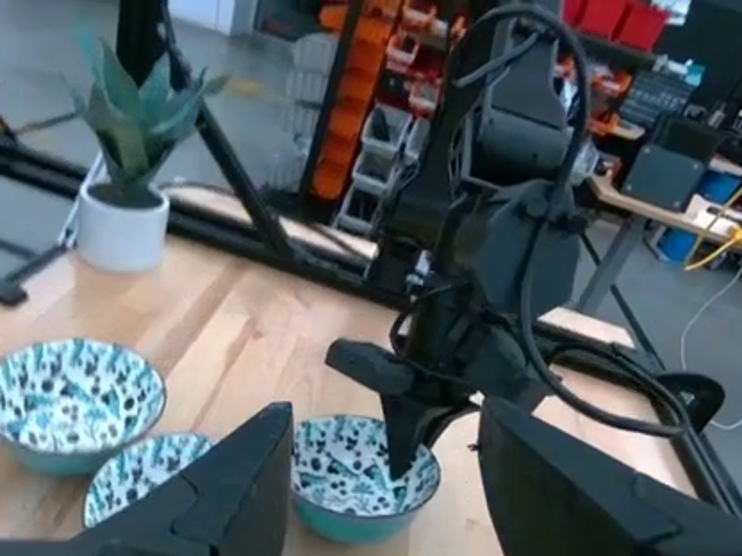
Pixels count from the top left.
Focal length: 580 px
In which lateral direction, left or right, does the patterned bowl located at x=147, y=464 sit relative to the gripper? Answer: left
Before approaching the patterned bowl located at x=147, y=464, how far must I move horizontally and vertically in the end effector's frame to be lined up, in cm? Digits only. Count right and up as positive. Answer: -12.8, -16.3
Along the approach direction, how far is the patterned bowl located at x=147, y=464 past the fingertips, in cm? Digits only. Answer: 22.7
